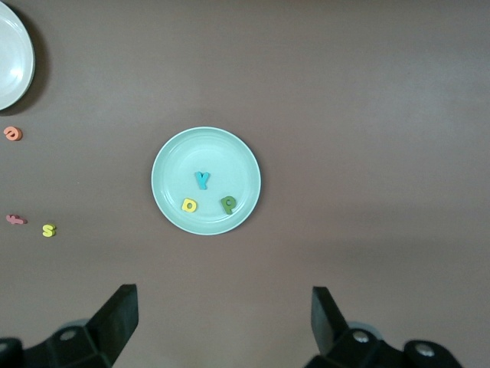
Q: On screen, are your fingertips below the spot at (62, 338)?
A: No
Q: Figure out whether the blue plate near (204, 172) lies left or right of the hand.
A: Left
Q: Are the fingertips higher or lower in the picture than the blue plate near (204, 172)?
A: Lower
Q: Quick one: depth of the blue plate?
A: Approximately 55.7 cm
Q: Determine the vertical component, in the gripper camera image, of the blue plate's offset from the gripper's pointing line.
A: Up by 3.7 cm
